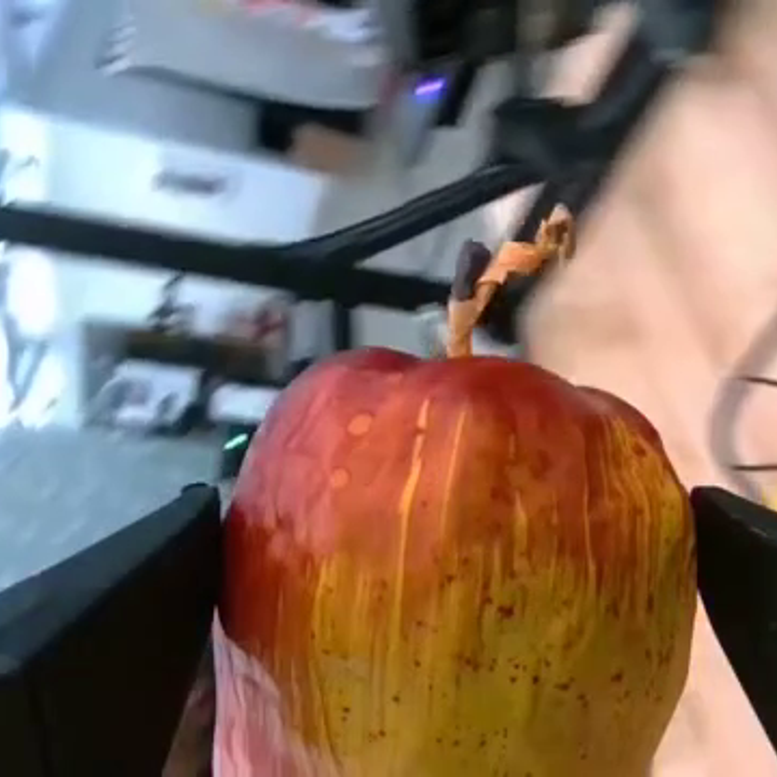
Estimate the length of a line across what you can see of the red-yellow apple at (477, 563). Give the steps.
Physical size ≈ 6.4 cm
Edges: (225, 563), (693, 563)
Size in the image = 693 - 225 = 468 px
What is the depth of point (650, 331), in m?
0.561
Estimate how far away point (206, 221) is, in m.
5.426
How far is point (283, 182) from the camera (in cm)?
552.2
